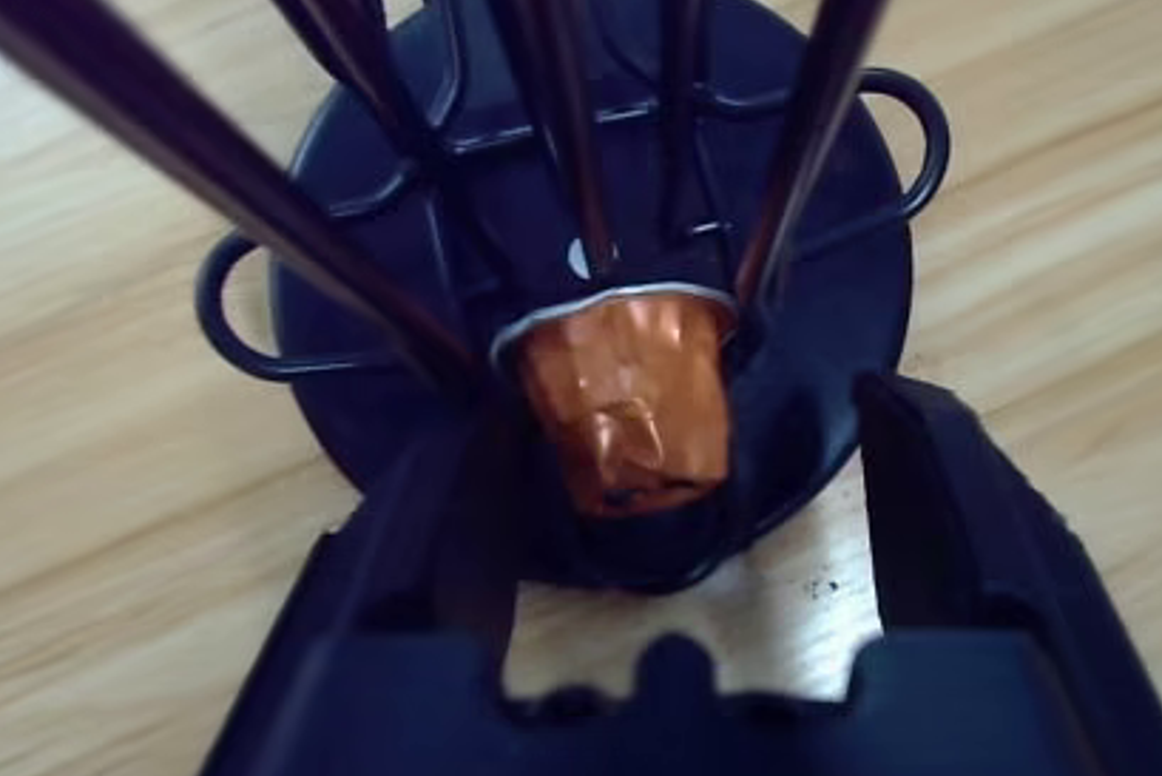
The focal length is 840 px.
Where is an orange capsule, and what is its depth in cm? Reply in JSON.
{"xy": [623, 399], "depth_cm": 11.1}
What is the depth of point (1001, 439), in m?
0.152
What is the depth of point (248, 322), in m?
0.153
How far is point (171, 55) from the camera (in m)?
0.158
